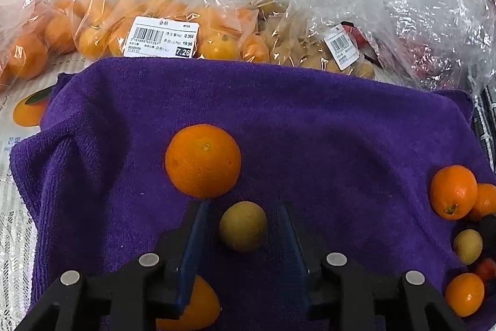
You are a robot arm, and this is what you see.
> Identify the one closer to the camera: the purple cloth at [354, 150] or the orange at [201, 158].
The orange
> What's the minimum gripper opening that fits around the small round yellow-brown fruit at [242, 222]? Use centimetres.
2.2cm
